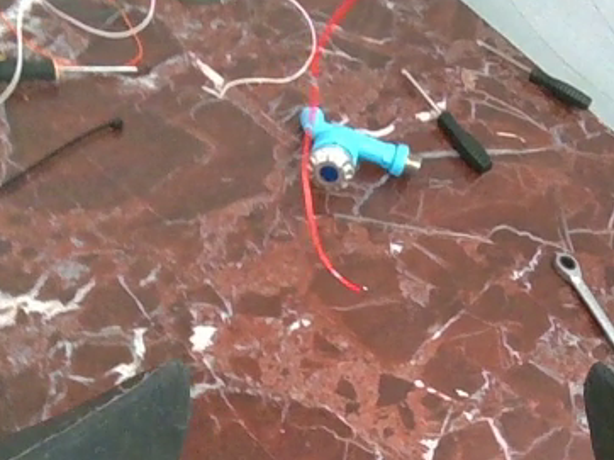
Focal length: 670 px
the blue tap fitting sideways distance from gripper ... 1.2 inches left.
forward gap from the gripper tips along the gripper's axis to the blue tap fitting ... 13.3 inches.
